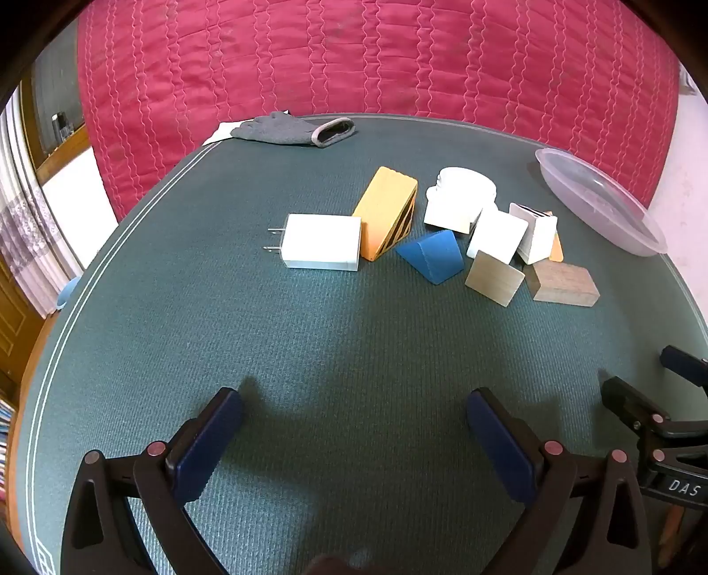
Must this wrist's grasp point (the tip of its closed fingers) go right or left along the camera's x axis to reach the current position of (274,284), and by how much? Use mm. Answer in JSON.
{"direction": "left", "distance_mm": 46}

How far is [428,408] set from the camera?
107 mm

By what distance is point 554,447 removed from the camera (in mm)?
59

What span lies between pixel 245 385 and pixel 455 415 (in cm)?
9.4

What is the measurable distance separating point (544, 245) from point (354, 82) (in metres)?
0.461

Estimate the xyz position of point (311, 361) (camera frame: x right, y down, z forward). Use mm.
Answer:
(-20, 23, 121)

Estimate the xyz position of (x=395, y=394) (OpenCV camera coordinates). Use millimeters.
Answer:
(17, 36, 112)

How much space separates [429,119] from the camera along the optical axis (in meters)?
0.402

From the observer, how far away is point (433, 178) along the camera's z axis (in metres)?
0.236

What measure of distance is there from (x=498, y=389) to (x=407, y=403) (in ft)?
0.147

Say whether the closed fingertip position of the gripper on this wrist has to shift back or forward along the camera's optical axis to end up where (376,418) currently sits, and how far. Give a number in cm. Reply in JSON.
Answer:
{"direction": "back", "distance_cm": 2.5}

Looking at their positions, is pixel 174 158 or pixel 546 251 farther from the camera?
pixel 174 158

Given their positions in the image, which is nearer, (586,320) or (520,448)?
(520,448)

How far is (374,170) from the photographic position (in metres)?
0.242

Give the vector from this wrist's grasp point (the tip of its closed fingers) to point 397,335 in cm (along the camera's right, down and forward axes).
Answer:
(2.0, -2.2, -0.1)

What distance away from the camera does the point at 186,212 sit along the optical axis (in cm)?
20.9

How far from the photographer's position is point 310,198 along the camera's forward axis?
0.208 meters

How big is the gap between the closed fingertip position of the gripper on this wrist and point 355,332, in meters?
0.024

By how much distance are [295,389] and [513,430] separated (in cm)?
8.8

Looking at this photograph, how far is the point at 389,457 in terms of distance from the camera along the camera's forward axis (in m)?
0.095

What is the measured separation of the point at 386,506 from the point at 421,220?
0.179 metres

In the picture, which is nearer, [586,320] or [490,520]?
[490,520]

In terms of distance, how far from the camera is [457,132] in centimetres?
35.8

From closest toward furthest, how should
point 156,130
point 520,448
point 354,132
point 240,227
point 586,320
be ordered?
point 520,448 < point 586,320 < point 240,227 < point 354,132 < point 156,130

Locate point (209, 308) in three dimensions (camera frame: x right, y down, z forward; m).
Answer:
(-0.083, -0.001, 0.139)

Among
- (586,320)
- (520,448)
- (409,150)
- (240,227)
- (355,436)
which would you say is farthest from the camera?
(409,150)
